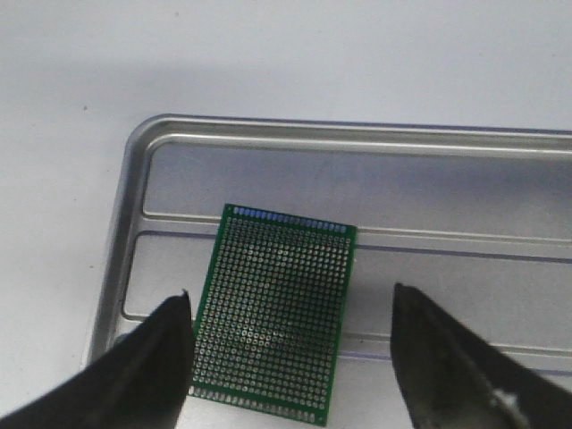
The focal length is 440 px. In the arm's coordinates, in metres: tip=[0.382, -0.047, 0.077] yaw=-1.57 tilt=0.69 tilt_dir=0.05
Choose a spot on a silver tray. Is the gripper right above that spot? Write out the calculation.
Silver tray: pixel (459, 210)
Spot straight below the gripper: (301, 335)
Gap right in the image: about 0.071 m
Gap up in the image: about 0.052 m
Image right, in the arm's axes = (cos(yaw), sin(yaw)) = (cos(-1.57), sin(-1.57)) = (0.001, -1.000)
Image up, in the arm's axes = (-sin(yaw), cos(yaw)) = (1.000, 0.001)
Move = gap right * image right + gap up * image up = 0.071 * (0.001, -1.000) + 0.052 * (1.000, 0.001) = (0.052, -0.071) m
Target = tip + move = (0.382, -0.047) + (0.052, -0.071) = (0.434, -0.118) m
Distance to move = sqrt(0.052^2 + (-0.071)^2) = 0.088 m
Lined up (within 0.02 m)? 0.088 >= 0.02, so no
